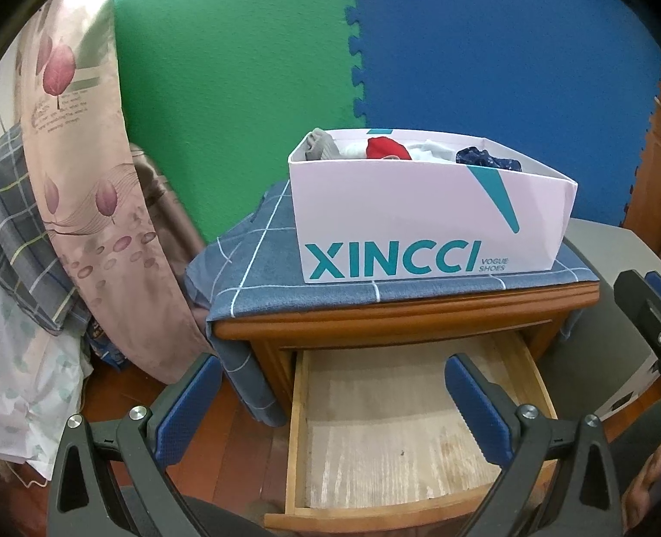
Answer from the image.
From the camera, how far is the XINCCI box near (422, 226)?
I'd estimate 21.3 centimeters.
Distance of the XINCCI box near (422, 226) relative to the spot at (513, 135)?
Roughly 52.3 centimeters.
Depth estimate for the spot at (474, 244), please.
It's roughly 22.0 centimeters from the lens.
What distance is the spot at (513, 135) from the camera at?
Estimated at 46.5 centimeters.
